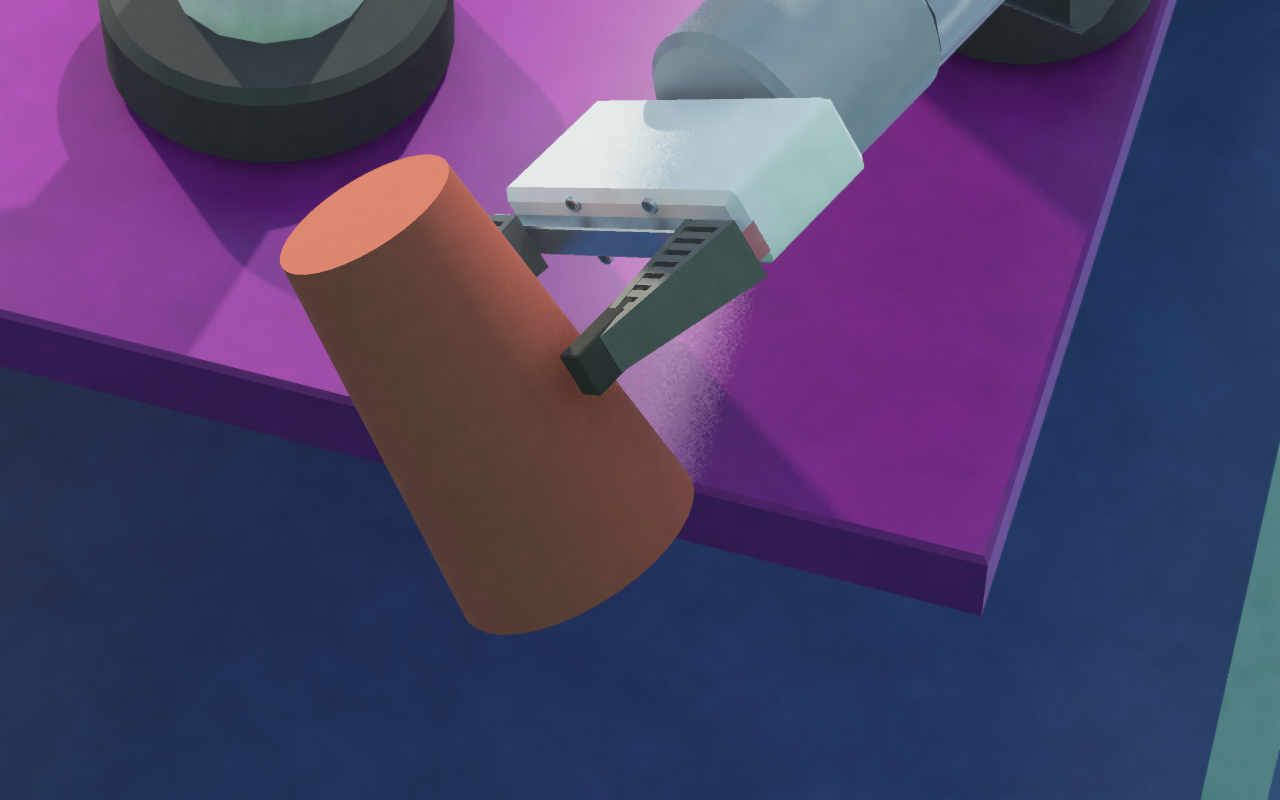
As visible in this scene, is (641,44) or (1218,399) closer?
(641,44)

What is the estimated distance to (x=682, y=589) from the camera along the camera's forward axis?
6.574 feet

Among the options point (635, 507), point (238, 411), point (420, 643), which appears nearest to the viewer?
point (635, 507)

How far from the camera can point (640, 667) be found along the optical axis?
1.971 m

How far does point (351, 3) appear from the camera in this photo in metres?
1.223

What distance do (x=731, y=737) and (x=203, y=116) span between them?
2.625 feet

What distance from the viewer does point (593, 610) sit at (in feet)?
6.544

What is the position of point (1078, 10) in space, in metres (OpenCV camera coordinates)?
(0.128, -0.114, 1.078)

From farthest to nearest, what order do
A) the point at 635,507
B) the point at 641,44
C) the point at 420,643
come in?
the point at 420,643, the point at 641,44, the point at 635,507

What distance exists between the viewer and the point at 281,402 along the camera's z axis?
1.179 m

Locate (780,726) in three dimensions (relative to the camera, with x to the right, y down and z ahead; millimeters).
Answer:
(74, 172, 1948)

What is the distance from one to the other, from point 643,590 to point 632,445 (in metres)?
1.026

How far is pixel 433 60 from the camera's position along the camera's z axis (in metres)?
1.237

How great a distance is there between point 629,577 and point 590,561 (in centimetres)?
1.2

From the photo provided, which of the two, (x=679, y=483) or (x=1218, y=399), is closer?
(x=679, y=483)

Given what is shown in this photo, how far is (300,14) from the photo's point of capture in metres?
1.211

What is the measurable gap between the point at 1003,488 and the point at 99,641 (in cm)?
93.2

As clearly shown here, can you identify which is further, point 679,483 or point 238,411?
point 238,411

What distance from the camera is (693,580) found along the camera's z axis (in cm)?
200.8

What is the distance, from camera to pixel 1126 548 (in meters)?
2.022

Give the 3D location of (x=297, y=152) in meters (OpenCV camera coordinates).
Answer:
(-0.113, -0.082, 1.224)

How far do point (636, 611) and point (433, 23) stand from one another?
80.5 centimetres

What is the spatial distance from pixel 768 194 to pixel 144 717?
1038 millimetres
